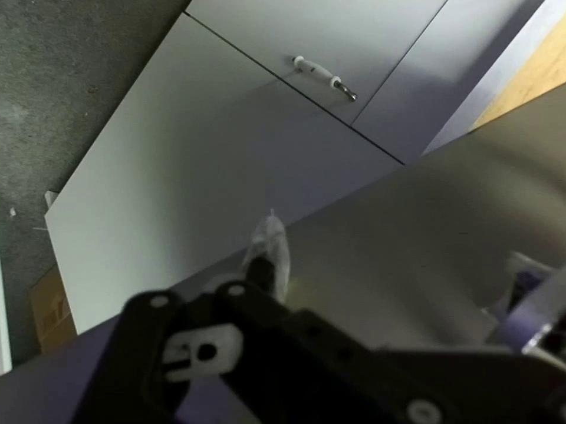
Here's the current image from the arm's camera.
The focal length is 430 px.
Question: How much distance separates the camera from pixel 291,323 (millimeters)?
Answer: Roughly 94 mm

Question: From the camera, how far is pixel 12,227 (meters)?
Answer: Roughly 1.173 m

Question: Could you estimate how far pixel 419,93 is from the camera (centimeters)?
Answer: Roughly 52.6 cm

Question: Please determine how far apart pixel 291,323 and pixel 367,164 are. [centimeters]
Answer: Roughly 47.3 cm

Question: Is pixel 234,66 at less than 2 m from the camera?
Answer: Yep

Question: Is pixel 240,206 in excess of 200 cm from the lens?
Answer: Nope

